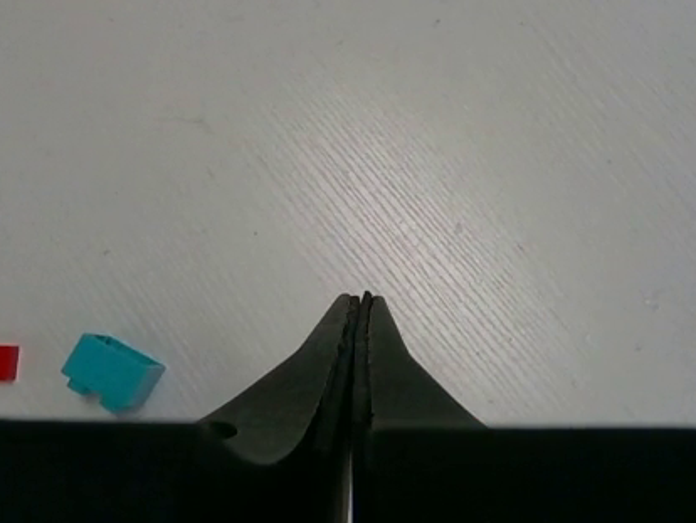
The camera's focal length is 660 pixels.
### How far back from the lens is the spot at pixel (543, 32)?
35 cm.

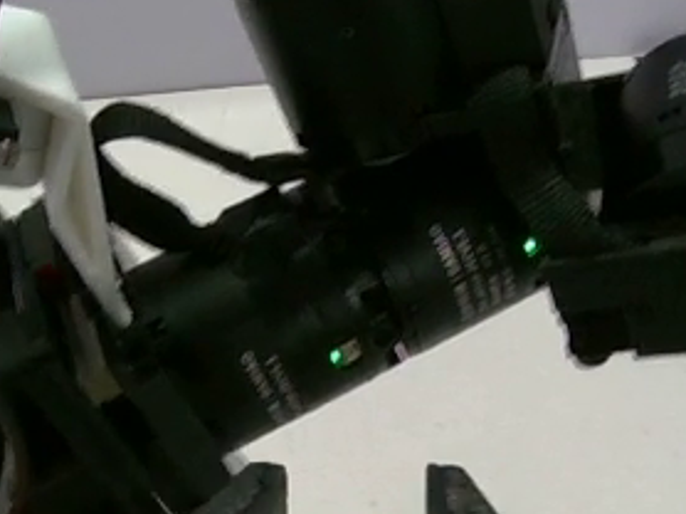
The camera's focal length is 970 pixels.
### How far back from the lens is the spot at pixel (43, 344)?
21 cm.

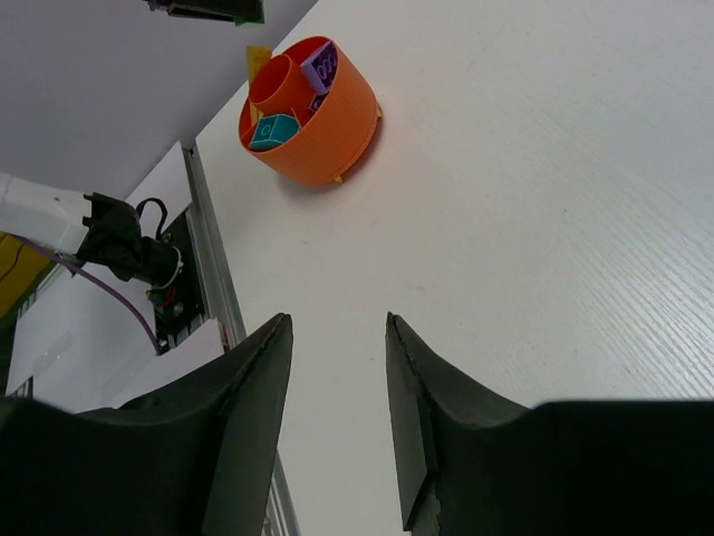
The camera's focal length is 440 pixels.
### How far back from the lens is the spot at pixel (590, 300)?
31 cm.

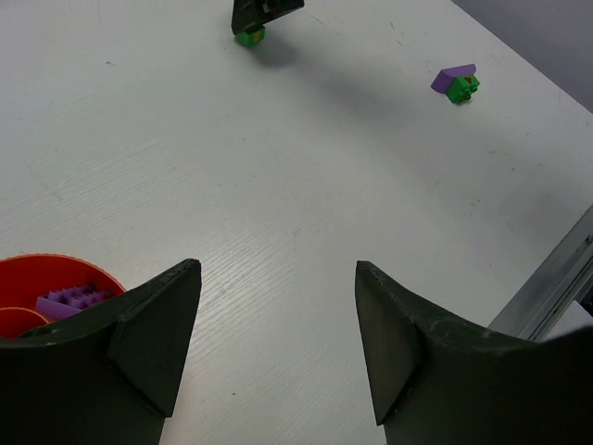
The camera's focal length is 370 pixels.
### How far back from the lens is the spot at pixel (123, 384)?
8 cm.

